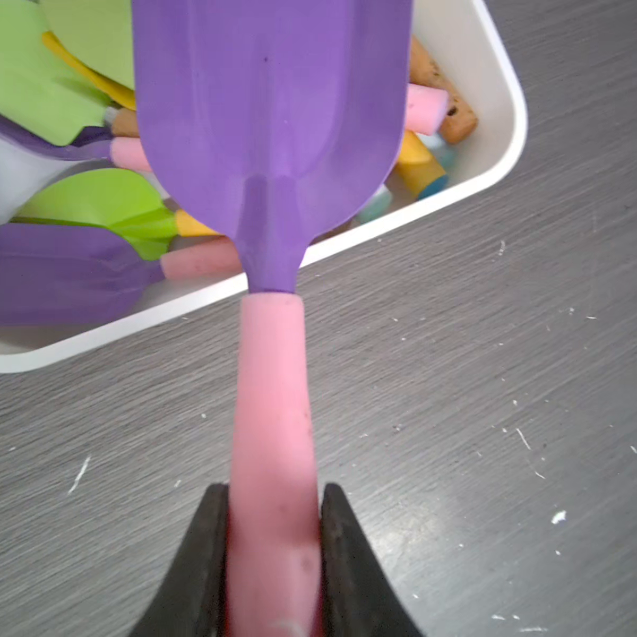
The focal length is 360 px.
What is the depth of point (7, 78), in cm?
20.7
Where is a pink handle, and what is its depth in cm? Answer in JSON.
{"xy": [274, 556], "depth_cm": 6.2}
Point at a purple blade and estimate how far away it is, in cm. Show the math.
Position in the image: (62, 275)
Edge pixels: (68, 323), (73, 226)
Size in the image = sqrt((73 - 68)**2 + (323 - 226)**2) = 97 px
Physical size ~ 5.8 cm
Distance = focal length * physical size / size in the image = 360 * 5.8 / 97 = 21.5 cm
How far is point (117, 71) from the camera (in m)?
0.212
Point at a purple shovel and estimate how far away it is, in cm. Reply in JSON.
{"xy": [270, 85], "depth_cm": 10.5}
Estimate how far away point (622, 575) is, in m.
0.261
